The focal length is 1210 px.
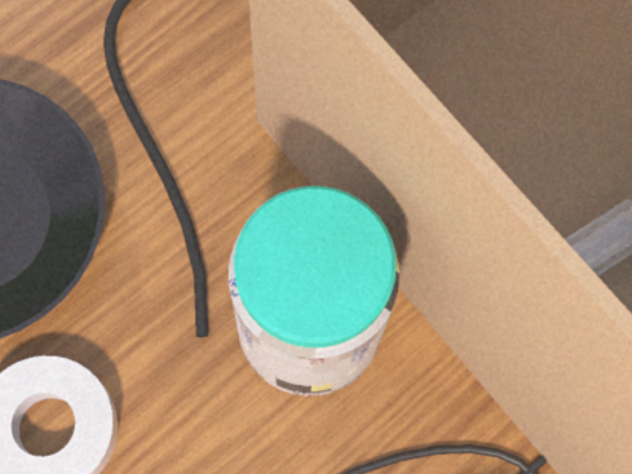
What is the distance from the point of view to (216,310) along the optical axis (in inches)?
25.16

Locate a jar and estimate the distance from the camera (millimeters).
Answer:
(313, 288), 506 millimeters

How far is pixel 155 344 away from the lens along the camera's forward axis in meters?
0.633

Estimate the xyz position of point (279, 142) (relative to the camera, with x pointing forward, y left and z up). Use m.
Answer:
(0.657, 0.020, 0.051)

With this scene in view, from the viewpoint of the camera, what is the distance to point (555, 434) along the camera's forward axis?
575 mm

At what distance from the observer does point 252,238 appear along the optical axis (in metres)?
0.512

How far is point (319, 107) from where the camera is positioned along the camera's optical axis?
548 millimetres

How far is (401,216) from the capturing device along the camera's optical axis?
0.552 meters

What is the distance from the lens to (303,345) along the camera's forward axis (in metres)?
0.509

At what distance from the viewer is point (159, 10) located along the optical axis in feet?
2.251
